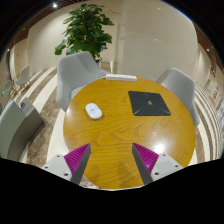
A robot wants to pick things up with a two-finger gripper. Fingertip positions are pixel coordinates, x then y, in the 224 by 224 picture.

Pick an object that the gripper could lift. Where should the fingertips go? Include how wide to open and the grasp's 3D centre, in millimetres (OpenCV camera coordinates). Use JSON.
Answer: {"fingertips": [[84, 114], [99, 107]], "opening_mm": 83, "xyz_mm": [-94, -5, 410]}

